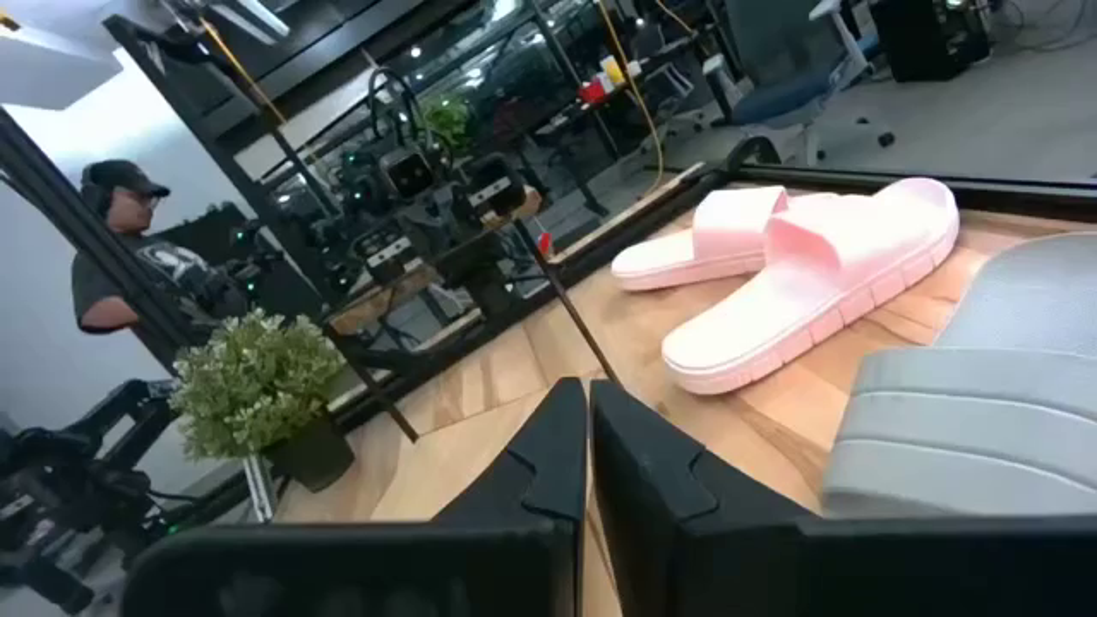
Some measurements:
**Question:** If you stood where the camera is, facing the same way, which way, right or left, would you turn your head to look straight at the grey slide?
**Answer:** right

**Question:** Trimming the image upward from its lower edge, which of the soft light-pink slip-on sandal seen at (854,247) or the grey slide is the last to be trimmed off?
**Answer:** the soft light-pink slip-on sandal

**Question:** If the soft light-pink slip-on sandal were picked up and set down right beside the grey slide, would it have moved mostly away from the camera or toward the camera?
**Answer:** toward the camera

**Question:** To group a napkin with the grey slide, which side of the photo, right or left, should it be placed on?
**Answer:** right

